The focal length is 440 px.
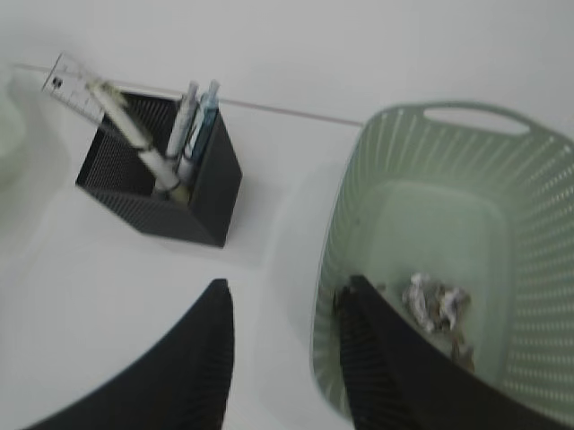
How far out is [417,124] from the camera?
0.309 metres

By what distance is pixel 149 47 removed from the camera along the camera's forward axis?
0.431m

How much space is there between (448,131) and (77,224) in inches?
11.81

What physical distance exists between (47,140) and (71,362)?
0.631 ft

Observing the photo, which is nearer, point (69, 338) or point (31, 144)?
point (69, 338)

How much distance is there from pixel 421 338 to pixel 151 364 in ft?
0.168

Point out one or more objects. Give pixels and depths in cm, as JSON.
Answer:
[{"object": "ruler", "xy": [76, 90], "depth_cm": 25.6}]

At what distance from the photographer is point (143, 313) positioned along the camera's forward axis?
0.339 metres

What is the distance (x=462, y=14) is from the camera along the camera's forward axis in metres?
0.434

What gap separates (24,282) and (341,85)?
0.316 meters

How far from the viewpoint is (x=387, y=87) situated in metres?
0.409

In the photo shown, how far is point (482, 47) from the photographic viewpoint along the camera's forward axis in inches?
16.54

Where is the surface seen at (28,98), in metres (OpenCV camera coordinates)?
(-0.241, -0.092, 0.411)

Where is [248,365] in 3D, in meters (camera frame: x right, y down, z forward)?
(-0.029, 0.123, 0.324)

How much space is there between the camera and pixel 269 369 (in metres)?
0.323

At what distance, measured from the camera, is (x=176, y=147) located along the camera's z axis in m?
0.291

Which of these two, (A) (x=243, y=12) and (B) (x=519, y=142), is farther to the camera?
(A) (x=243, y=12)

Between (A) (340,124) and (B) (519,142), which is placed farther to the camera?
(A) (340,124)
